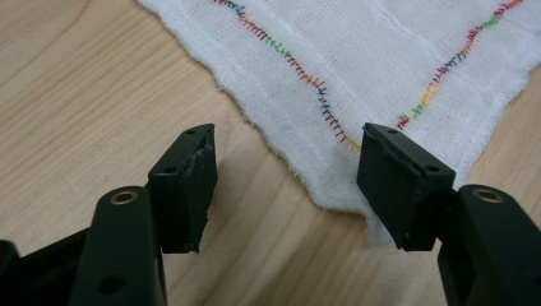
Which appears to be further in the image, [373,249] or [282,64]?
[282,64]

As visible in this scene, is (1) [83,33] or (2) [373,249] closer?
(2) [373,249]

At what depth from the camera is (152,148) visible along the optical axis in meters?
0.11

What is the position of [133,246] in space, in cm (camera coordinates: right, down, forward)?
(-2.6, 1.8, 5.2)

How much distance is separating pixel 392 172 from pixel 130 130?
0.10m

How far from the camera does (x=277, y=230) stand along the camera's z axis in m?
0.10

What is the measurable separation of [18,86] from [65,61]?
21 mm

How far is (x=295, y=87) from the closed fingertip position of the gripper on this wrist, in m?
0.03

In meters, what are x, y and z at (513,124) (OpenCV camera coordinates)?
(0.106, -0.013, 0.120)

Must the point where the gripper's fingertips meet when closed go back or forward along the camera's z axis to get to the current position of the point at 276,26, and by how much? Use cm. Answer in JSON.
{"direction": "forward", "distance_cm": 2.6}

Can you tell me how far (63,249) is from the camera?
0.06 m

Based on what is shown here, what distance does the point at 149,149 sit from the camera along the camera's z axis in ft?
0.36

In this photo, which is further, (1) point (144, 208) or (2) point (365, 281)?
(2) point (365, 281)

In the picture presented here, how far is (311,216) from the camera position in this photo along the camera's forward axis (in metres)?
0.10

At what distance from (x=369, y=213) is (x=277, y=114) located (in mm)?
54

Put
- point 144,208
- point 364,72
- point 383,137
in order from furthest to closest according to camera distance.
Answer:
point 364,72
point 383,137
point 144,208

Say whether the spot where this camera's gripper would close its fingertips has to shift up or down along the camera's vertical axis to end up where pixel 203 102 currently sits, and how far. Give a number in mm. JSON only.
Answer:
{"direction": "up", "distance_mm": 24}

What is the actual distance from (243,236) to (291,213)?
20mm

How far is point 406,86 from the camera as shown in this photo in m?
0.13

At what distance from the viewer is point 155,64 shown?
4.98 inches

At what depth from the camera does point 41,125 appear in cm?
11.3

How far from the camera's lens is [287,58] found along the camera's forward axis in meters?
0.13

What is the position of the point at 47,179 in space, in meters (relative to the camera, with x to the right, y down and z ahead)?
(-0.085, 0.010, 0.105)

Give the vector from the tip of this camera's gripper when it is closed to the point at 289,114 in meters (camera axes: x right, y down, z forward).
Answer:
(-0.002, -0.019, 0.007)

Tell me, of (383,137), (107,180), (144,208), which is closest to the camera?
(144,208)

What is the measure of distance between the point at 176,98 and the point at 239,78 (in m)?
0.03

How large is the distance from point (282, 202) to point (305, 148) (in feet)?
0.08
